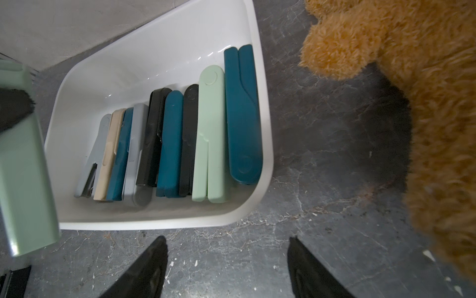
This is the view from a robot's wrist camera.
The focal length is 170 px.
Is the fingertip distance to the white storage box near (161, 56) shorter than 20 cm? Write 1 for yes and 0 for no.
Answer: 0
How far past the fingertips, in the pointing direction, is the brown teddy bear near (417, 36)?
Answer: Estimated 0.082 m.
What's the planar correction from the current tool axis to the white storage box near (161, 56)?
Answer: It's 0.110 m left and 0.092 m up in the gripper's frame.
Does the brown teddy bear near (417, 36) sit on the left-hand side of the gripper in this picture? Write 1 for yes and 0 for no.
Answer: 0
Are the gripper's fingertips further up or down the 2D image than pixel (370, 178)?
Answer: In the 2D image, the gripper's fingertips appear further down.
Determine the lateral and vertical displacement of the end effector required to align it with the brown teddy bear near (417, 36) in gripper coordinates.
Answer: The sideways and vertical offset from the gripper's axis to the brown teddy bear near (417, 36) is 0.136 m right and 0.102 m up.
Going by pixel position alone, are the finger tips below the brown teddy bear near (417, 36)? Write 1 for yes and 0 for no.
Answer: 1.
